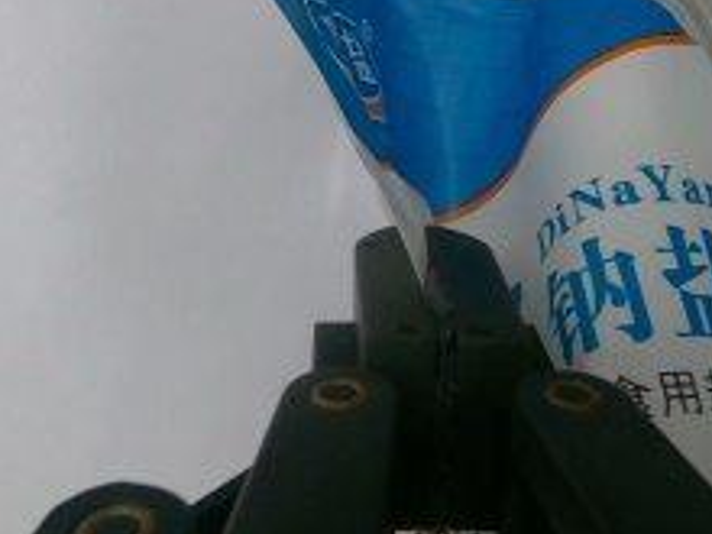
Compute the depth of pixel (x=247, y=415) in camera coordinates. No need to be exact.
0.25 m

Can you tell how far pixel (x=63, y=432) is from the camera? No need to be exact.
0.26 m

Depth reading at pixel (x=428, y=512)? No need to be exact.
0.09 m

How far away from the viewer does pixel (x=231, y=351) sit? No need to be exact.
0.25 m

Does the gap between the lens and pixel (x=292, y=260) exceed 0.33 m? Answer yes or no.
No

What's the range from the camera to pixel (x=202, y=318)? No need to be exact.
0.25 m

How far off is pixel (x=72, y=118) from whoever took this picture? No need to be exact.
0.26 m

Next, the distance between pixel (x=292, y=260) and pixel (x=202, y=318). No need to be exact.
0.04 m

